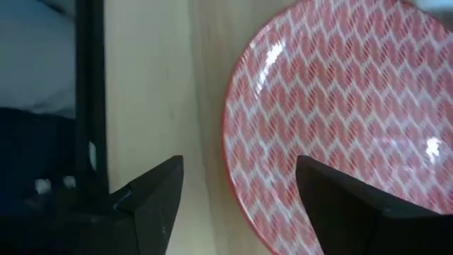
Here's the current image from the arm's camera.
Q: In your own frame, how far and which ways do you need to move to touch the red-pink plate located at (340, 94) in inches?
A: Estimate: 3.1 inches right, 0.6 inches up and 3.1 inches forward.
